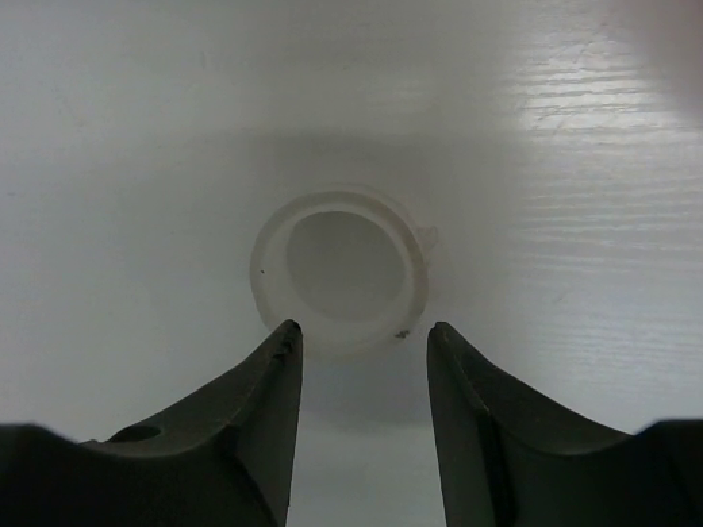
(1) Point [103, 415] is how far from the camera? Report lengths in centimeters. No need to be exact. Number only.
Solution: 21
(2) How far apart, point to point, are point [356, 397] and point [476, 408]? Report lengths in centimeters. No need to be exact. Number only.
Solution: 10
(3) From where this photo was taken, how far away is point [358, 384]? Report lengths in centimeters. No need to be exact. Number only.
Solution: 18
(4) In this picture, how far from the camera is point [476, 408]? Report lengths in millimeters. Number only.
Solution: 84
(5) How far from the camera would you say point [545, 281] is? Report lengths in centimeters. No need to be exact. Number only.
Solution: 16
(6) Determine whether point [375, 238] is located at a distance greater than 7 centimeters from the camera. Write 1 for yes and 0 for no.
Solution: 1
